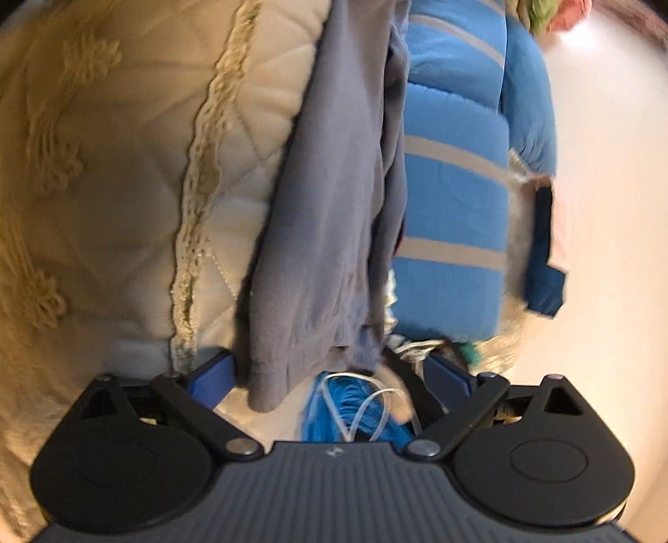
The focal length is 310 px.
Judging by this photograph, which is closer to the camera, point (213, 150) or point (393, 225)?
point (213, 150)

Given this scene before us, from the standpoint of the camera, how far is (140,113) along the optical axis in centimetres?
8.3

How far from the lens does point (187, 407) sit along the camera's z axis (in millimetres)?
68

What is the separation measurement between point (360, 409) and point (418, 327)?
0.856 ft

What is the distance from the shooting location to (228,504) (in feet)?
0.127

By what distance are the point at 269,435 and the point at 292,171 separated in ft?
0.536

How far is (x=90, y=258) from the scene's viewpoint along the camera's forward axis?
8.1 centimetres

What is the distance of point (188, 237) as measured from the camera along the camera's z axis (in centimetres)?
10.6

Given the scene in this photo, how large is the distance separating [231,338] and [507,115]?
93.5 centimetres

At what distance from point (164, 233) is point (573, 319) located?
1.209 meters

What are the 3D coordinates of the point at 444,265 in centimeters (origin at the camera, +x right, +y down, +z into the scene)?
(23.2, -3.5, 61.3)

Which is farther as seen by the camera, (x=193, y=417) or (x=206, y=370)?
(x=206, y=370)

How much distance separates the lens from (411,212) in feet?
1.967

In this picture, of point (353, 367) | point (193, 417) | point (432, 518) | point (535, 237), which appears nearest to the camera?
point (432, 518)

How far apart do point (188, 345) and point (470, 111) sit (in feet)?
2.497

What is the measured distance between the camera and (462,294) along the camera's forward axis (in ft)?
2.052

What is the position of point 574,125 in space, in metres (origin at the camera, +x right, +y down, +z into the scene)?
(0.955, -0.619, 0.815)

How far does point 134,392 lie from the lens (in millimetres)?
77

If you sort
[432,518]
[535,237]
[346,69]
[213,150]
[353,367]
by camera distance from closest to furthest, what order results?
[432,518]
[213,150]
[346,69]
[353,367]
[535,237]

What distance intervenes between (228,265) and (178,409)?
2.78 inches

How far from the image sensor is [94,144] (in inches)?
2.96

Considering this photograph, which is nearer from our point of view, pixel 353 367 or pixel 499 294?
pixel 353 367

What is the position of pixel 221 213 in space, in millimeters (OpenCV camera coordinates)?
(-44, -28, 117)
